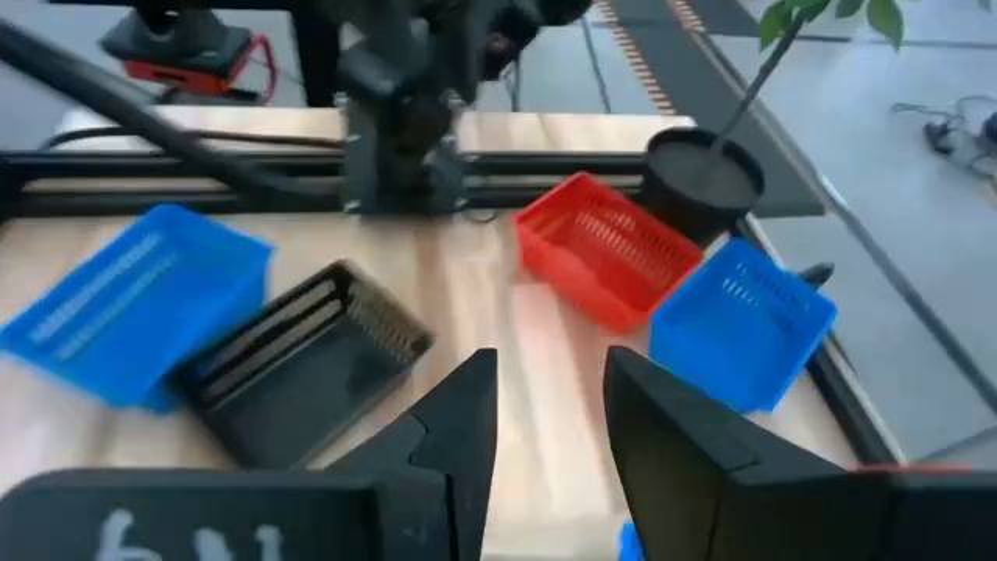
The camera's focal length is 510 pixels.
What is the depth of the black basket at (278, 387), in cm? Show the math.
Real span: about 15.7 cm
Opposite edges: (217, 435), (387, 294)
Span in the image = sqrt((387 - 217)^2 + (435 - 294)^2) = 221 px
Depth = focal length * real span / span in the image = 510 * 15.7 / 221 = 36.2 cm
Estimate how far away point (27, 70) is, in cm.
34.5
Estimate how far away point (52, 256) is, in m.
0.442
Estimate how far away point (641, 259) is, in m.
0.520
